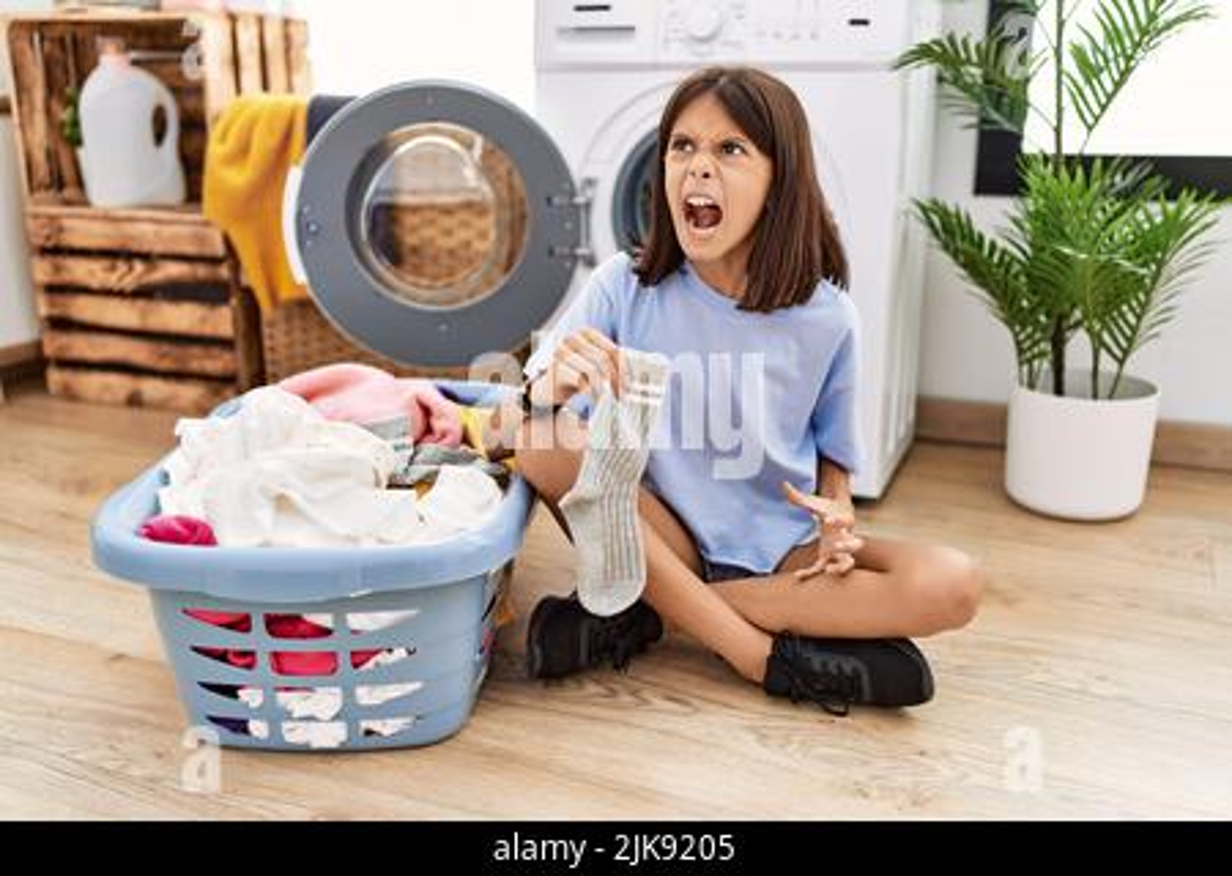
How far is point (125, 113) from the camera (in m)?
2.38
